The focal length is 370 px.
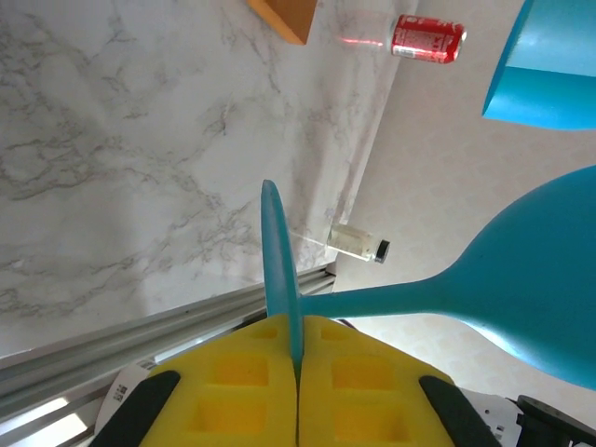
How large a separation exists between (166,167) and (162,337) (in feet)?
0.522

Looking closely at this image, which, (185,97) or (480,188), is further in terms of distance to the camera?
(480,188)

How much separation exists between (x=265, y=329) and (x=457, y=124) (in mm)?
787

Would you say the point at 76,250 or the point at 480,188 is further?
the point at 480,188

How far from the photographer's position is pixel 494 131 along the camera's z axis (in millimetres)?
729

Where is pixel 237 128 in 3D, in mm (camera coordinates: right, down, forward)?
(-50, -78, 305)

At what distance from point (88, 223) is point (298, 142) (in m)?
0.268

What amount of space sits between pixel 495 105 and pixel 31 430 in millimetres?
360

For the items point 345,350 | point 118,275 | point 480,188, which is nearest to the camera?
point 345,350

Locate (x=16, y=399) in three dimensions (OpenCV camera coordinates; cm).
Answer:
(-15.6, 9.8, 20.1)

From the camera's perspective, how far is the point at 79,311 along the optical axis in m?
0.217

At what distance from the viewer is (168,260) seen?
0.911ft

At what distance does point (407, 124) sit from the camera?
0.789 m

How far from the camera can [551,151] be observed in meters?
0.694

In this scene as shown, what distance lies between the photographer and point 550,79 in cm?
22.4

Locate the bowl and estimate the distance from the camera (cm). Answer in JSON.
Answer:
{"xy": [531, 289], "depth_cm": 11.1}

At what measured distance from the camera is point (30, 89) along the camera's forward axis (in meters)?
0.156

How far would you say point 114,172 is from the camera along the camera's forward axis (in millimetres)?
208
